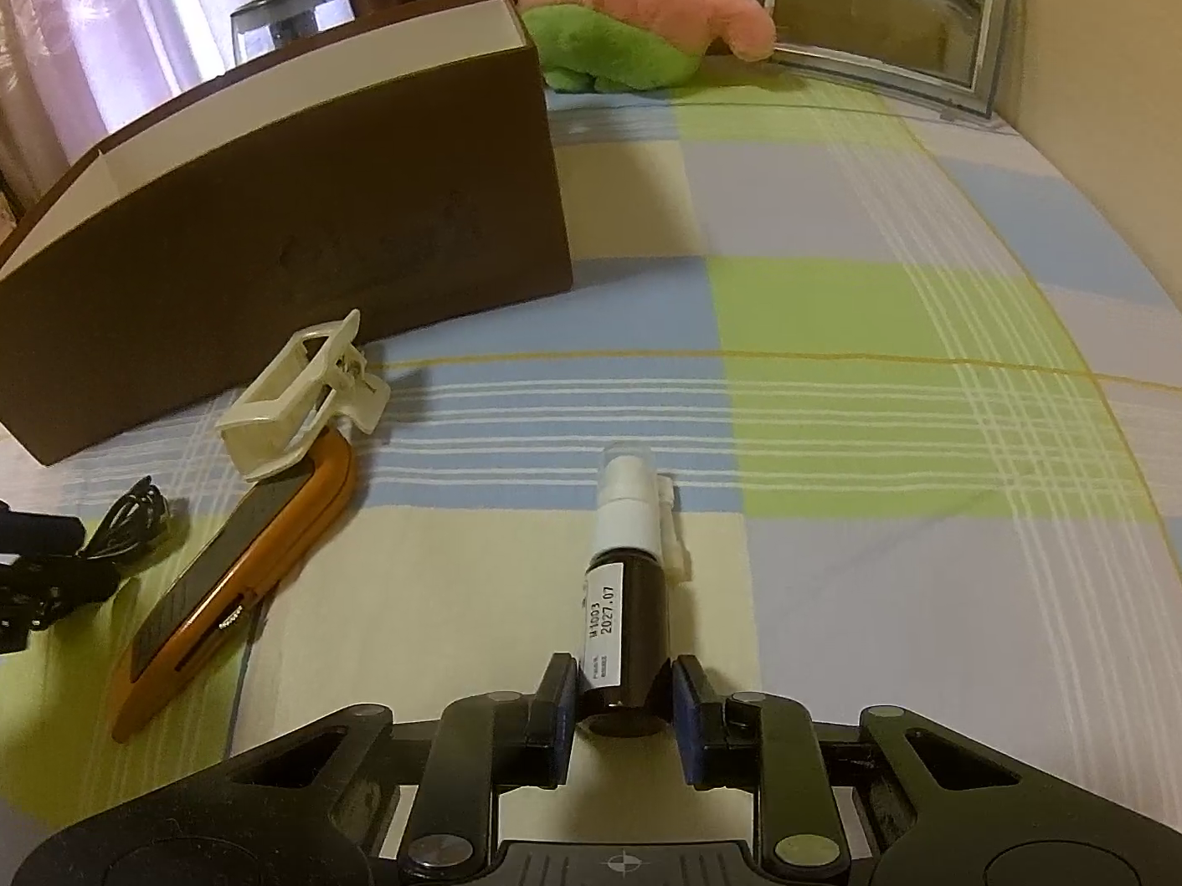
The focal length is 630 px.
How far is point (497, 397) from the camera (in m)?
0.241
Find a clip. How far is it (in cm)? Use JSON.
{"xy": [269, 430], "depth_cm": 19.3}
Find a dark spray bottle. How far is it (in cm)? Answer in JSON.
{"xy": [622, 679], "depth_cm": 13.0}
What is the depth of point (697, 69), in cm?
43.3
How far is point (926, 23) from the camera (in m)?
0.338
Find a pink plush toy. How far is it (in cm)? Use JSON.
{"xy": [617, 15], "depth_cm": 34.2}
